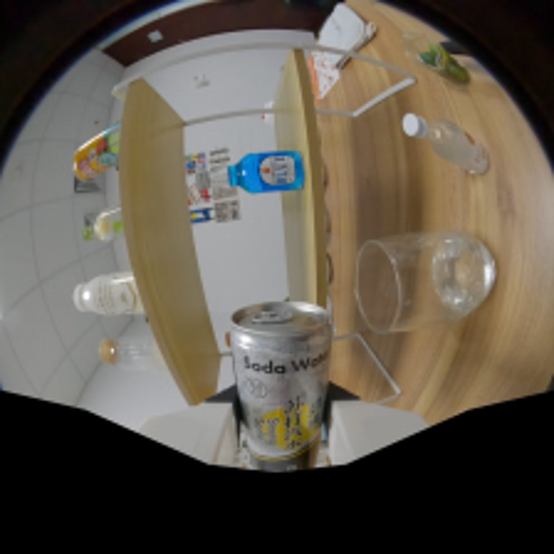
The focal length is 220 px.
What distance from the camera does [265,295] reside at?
2230 millimetres

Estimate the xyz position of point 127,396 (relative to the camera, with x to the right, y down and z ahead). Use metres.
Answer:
(-1.057, 0.837, 1.062)

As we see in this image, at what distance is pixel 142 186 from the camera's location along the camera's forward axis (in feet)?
0.561

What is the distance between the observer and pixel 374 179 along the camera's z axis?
312mm

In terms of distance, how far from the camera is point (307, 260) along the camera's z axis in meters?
0.214

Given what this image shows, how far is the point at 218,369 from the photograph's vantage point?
1.278 feet

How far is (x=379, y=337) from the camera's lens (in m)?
0.367

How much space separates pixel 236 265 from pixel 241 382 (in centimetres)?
203.7

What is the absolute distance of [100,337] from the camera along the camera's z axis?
4.791 feet

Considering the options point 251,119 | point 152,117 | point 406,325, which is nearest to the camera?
point 406,325

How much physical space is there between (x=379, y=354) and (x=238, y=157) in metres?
1.918

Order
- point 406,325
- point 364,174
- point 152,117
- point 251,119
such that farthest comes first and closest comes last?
point 251,119
point 364,174
point 152,117
point 406,325

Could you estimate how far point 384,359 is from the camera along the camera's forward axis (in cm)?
34.8

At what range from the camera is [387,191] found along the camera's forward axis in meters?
0.286

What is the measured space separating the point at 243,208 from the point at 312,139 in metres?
1.858

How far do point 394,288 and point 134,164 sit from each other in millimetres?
259

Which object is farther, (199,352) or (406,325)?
(199,352)

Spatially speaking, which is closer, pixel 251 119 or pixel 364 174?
pixel 364 174

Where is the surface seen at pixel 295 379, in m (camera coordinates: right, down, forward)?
(0.008, 0.042, 0.083)

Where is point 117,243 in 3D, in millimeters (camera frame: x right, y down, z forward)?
(-1729, -379, 1845)

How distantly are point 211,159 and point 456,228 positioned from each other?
2008mm

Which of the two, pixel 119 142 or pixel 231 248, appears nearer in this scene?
pixel 119 142

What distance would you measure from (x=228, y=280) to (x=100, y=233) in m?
1.978
